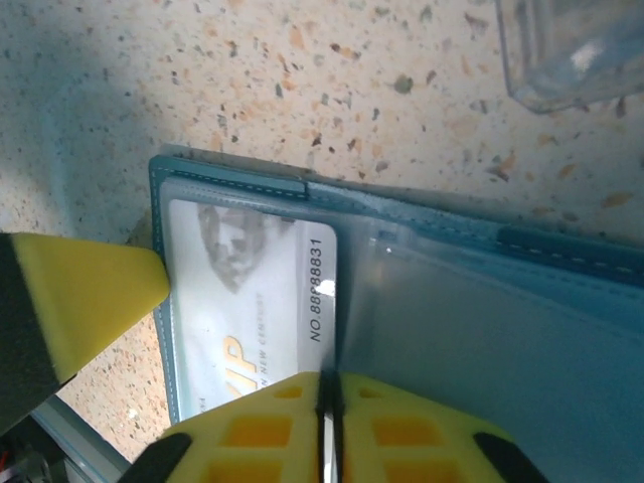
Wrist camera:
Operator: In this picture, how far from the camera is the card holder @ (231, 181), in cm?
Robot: approximately 10.4 centimetres
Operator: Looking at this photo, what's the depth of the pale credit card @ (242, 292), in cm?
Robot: approximately 10.4 centimetres
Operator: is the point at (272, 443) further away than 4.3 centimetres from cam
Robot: yes
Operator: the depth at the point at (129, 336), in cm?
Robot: approximately 16.7 centimetres
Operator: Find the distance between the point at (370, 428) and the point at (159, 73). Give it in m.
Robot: approximately 0.108 metres
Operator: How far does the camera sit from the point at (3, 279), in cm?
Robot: approximately 8.5 centimetres
